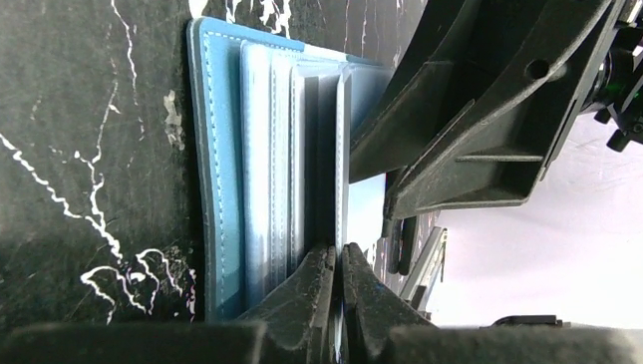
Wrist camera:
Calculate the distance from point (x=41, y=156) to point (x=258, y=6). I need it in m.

0.077

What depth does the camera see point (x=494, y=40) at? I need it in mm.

196

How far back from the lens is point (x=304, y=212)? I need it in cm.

13.2

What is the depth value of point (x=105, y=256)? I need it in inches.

3.3

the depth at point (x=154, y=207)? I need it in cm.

9.5

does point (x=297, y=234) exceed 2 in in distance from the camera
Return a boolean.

true

